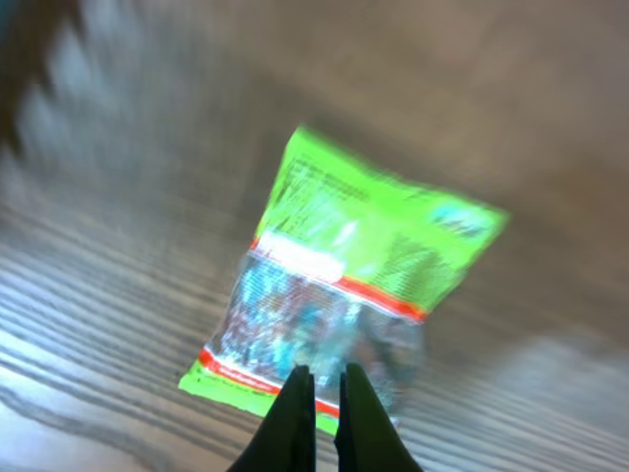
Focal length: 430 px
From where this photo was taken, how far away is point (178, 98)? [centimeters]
25.2 centimeters.
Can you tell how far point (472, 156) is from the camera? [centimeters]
28.8 centimeters.
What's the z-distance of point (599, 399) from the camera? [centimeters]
32.6 centimeters.
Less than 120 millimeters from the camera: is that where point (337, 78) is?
No.
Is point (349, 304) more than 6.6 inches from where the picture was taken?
Yes.
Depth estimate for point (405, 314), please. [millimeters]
268 millimeters.
